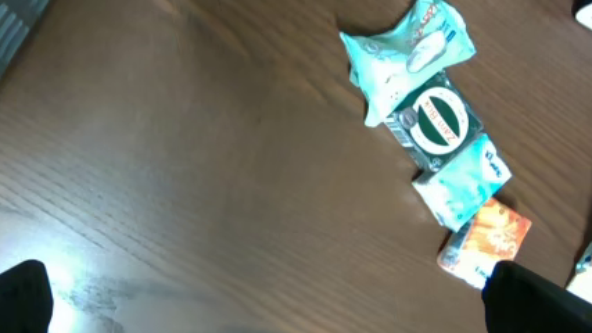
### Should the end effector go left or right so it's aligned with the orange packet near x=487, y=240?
right

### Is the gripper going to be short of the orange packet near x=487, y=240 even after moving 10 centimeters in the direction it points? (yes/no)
yes

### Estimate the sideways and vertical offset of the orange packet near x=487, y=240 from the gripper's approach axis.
19.1 centimeters to the right, then 18.2 centimeters down

